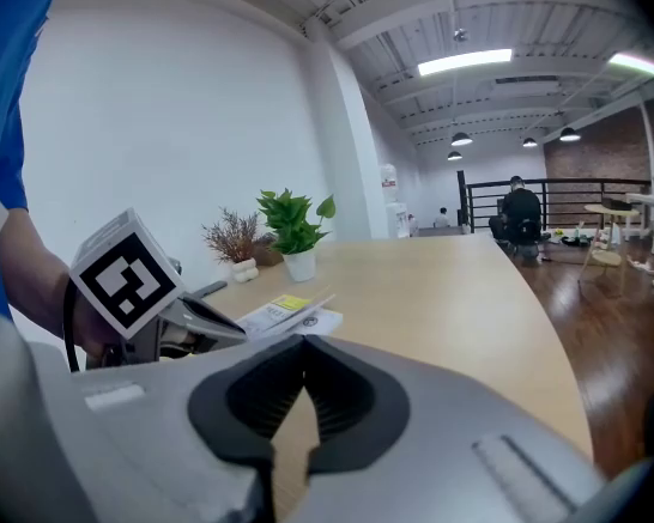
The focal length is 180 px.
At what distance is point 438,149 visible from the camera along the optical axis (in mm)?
4090

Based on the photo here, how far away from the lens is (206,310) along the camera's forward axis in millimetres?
199

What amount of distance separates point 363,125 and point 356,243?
1.25 m

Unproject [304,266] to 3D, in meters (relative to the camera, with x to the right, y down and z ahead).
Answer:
(-0.066, 0.015, 0.538)

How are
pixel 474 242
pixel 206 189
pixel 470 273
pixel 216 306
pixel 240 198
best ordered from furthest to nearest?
pixel 240 198 > pixel 206 189 > pixel 474 242 > pixel 216 306 > pixel 470 273

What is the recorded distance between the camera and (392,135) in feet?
10.16

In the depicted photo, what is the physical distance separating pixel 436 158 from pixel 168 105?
5751mm

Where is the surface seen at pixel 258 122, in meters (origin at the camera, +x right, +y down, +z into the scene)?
(-0.381, -0.795, 0.811)

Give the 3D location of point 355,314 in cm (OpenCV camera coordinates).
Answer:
(5.5, 10.3, 34.8)

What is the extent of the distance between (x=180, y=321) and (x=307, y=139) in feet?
4.59

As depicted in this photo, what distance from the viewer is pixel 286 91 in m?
0.95

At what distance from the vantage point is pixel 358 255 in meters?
0.70

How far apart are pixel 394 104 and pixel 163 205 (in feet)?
14.32

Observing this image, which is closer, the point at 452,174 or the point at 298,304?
the point at 298,304

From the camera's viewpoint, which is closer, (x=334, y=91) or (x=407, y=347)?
(x=407, y=347)

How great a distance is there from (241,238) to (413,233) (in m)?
2.89

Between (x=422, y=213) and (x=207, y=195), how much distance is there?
5.29 metres

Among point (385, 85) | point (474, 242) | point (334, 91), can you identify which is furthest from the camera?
point (385, 85)

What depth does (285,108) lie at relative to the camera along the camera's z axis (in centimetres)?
95.8

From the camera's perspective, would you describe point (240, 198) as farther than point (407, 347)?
Yes

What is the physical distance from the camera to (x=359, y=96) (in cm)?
135.5

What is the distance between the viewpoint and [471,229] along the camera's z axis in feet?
8.60

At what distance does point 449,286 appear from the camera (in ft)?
1.20
